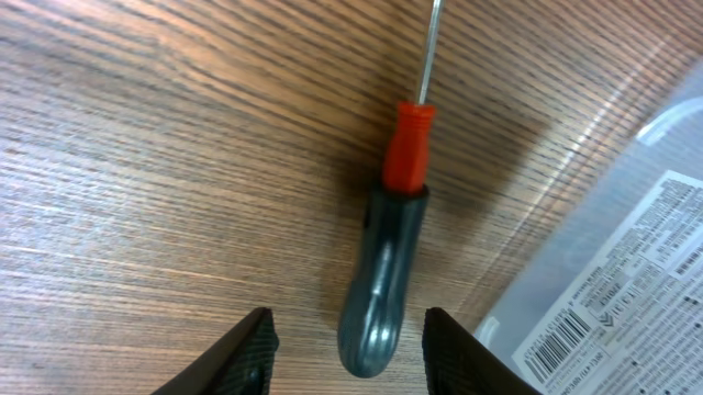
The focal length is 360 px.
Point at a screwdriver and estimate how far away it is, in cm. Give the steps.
Pixel: (375, 303)
Opposite edges: (377, 183), (428, 195)
Span in pixels = √((428 − 377)² + (195 − 183)²) = 52 px
Physical span ≈ 1.5 cm
Distance from the camera = focal length × physical span / span in pixels = 360 × 1.5 / 52 = 10.4 cm
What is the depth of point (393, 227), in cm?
10.3
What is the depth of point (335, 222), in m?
0.117
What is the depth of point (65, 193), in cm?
9.3
